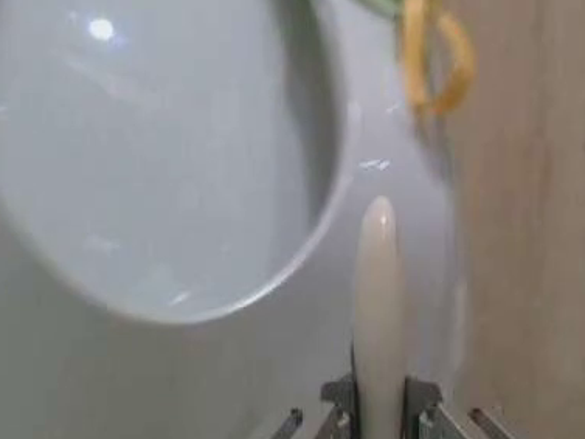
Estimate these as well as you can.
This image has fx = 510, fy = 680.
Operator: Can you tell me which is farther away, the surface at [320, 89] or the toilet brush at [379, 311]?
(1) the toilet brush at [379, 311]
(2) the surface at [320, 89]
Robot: 2
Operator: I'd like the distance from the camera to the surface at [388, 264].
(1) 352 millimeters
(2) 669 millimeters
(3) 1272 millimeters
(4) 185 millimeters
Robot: 4
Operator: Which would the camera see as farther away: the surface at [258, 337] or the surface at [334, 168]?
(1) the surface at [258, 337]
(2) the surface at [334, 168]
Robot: 2
